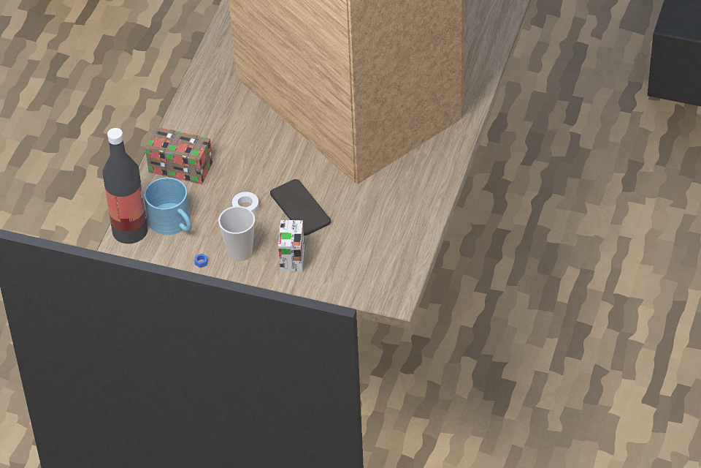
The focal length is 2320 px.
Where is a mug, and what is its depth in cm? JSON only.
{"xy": [167, 206], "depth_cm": 496.7}
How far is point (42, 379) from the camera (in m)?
4.625
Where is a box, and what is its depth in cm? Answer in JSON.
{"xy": [179, 155], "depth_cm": 496.3}
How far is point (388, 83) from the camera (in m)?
4.848
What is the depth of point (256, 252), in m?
4.880
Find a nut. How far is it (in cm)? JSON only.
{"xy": [201, 257], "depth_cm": 486.8}
